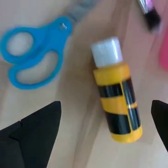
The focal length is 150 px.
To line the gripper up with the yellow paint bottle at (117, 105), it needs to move 1.0 centimetres right.
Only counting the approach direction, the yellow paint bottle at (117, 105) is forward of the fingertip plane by 3.2 centimetres.
